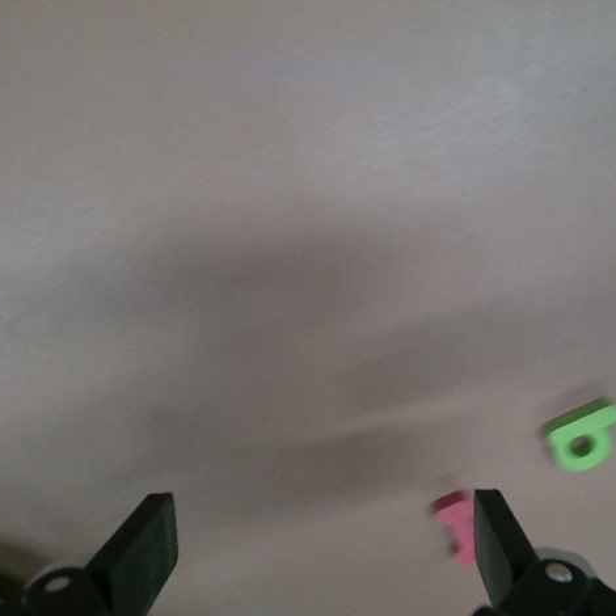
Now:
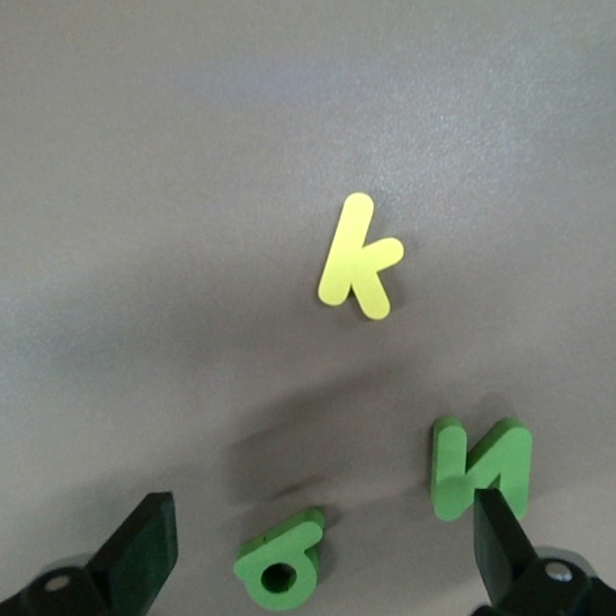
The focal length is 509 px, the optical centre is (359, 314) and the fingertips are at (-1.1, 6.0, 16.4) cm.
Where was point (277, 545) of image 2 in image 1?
[585, 421]
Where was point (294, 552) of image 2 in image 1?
[598, 427]
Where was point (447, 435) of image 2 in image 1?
out of view
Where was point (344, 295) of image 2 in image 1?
out of view
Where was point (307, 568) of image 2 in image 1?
[605, 438]
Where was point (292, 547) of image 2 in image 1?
[596, 424]
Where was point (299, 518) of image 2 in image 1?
[602, 402]
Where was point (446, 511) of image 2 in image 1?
out of view
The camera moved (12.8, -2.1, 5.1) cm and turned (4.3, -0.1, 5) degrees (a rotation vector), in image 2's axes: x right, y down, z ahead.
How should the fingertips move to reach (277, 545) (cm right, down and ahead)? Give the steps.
Match in image 1: (585, 421)
Lens distortion: small
Corrected for the turn = (585, 421) rotated by (-4.3, 0.1, -5) degrees = (600, 441)
Shift in x = 600 - 277 = 323 px
Pixels from centre = 600 - 359 = 241 px
Depth = (focal length * move right - pixels from centre * move ahead) / shift = (509 * 12.8 - 241 * 5.1) / 323 = (6515.2 - 1229.1) / 323 = 5286.1 / 323 = 16.4 cm
Right of the camera = (x - centre x) * depth / focal length = (277 - 359) * 16.4 / 509 = -2.6 cm
Down from the camera = (y - centre y) * depth / focal length = (545 - 314) * 16.4 / 509 = 7.4 cm
From the fingertips = (right, down, depth) - fingertips = (-2.6, 7.4, 16.4) - (-1.1, 6.0, 16.4) = (-1.5, 1.4, 0.0) cm
Would closing now pinch that exact spot? maybe
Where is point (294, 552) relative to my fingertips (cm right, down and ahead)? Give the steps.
Match in image 1: (598, 427)
Lens distortion: small
Corrected for the turn = (598, 427) rotated by (-4.3, 0.1, -5) degrees = (614, 446)
Shift in x = 614 - 294 = 320 px
Pixels from centre = 614 - 359 = 255 px
Depth = (focal length * move right - pixels from centre * move ahead) / shift = (509 * 12.8 - 255 * 5.1) / 320 = (6515.2 - 1300.5) / 320 = 5214.7 / 320 = 16.3 cm
Right of the camera = (x - centre x) * depth / focal length = (294 - 359) * 16.3 / 509 = -2.1 cm
Down from the camera = (y - centre y) * depth / focal length = (552 - 314) * 16.3 / 509 = 7.6 cm
From the fingertips = (right, down, depth) - fingertips = (-2.1, 7.6, 16.3) - (-1.1, 6.0, 16.4) = (-1.0, 1.6, -0.1) cm
Would closing now pinch that exact spot? maybe
